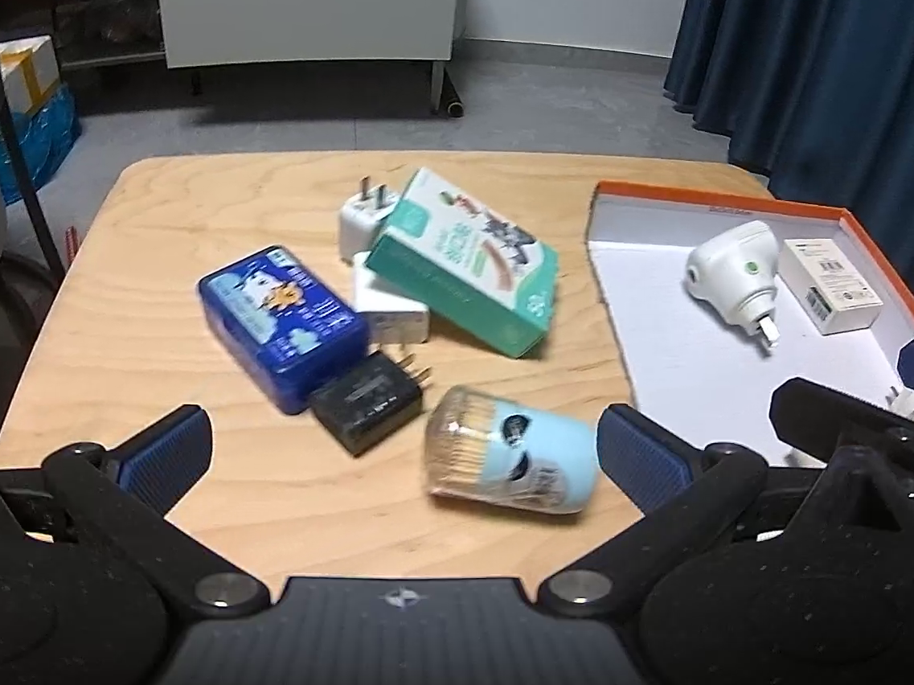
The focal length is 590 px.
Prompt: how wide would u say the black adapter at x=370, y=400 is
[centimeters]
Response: around 4 cm

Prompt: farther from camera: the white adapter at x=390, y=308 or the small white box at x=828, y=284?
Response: the small white box

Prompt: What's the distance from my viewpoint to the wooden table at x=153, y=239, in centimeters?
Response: around 34 cm

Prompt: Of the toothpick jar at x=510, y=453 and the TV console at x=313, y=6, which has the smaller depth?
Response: the toothpick jar

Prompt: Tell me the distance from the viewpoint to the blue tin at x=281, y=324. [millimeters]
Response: around 256 mm

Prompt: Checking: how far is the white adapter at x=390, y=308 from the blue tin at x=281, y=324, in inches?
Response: around 2 in

